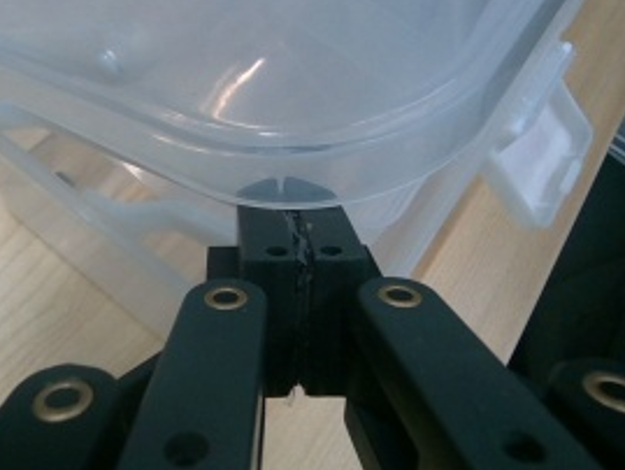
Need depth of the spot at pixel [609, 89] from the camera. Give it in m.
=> Depth: 0.383 m.
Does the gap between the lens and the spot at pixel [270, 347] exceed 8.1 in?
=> no
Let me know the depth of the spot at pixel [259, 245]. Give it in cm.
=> It's about 9.1 cm away.
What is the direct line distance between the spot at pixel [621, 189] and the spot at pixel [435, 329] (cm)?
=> Close to 44.8 cm.
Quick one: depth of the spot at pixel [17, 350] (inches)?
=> Roughly 8.2 in from the viewpoint.
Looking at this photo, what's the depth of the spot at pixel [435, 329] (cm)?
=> The spot at pixel [435, 329] sits about 7.3 cm away.
